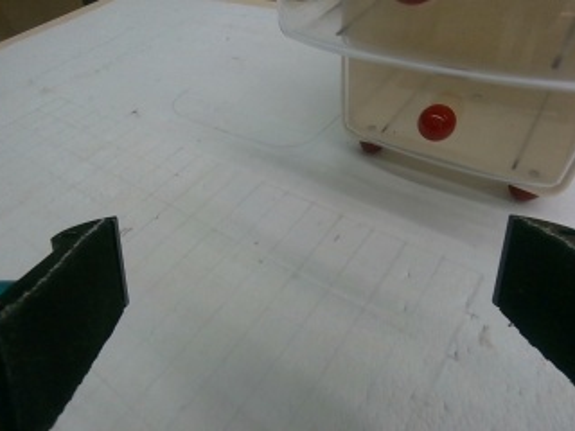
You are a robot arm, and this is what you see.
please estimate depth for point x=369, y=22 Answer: 19.5 cm
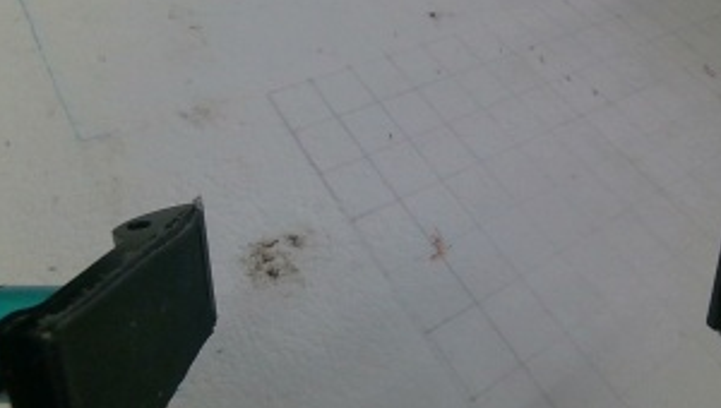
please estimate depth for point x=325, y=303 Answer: 17.2 cm
